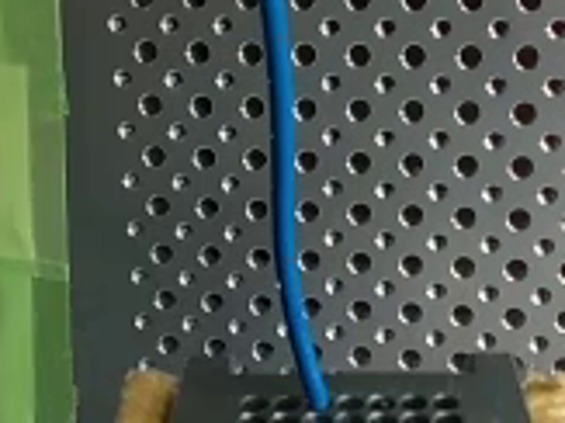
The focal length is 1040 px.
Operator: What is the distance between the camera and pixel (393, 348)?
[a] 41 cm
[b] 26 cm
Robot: [a] 41 cm
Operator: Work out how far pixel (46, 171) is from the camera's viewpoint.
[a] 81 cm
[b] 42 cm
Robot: [b] 42 cm
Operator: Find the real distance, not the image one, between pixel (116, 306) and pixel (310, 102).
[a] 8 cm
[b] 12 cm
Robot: [b] 12 cm
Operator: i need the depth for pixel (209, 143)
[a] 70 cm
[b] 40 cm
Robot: [b] 40 cm
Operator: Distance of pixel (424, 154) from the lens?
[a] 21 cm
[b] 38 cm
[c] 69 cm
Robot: [b] 38 cm
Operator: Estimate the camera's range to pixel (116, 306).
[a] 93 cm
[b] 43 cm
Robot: [b] 43 cm
